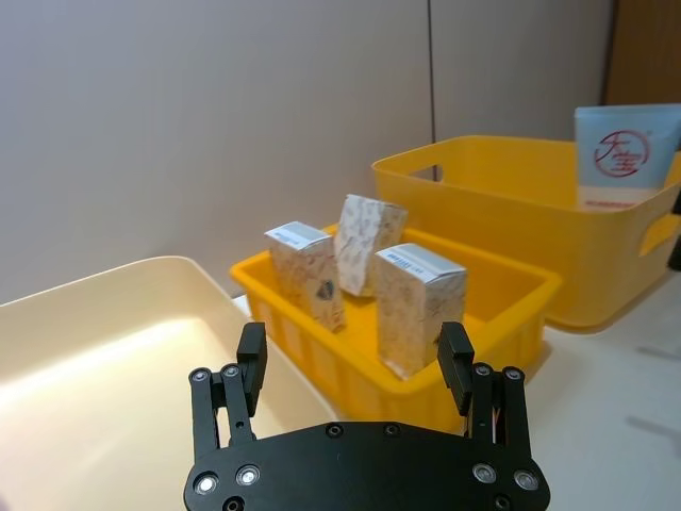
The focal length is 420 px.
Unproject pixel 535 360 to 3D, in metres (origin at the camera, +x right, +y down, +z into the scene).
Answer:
(0.162, 0.085, 0.343)

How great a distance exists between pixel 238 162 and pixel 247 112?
5.3 centimetres

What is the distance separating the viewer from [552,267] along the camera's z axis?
353mm

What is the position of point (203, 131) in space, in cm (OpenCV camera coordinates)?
(-13.8, -12.9, 42.6)

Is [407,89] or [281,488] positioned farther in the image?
[407,89]

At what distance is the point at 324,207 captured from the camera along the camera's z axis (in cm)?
53.8

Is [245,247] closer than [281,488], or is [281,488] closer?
[281,488]

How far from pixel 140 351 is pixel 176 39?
30.0 centimetres

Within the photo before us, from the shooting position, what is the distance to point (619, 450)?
0.27 meters

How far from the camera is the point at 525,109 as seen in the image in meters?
0.70

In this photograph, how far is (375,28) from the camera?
497 mm

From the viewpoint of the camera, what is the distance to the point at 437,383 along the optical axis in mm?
243

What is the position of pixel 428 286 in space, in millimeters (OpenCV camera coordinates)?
(58, 19, 274)

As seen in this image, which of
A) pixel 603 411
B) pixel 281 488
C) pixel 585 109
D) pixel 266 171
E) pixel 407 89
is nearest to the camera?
pixel 281 488

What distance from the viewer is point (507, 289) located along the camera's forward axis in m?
0.36

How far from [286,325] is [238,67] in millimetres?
270

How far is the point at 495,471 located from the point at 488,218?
11.76 inches

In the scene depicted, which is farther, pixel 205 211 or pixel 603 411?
pixel 205 211

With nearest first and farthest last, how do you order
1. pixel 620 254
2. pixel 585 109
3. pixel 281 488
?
pixel 281 488 → pixel 620 254 → pixel 585 109

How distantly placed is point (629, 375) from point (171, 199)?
1.440 feet

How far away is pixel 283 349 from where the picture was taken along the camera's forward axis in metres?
0.37

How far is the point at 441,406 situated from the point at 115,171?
35.0 cm

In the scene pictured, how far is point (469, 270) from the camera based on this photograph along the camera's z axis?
0.38 metres
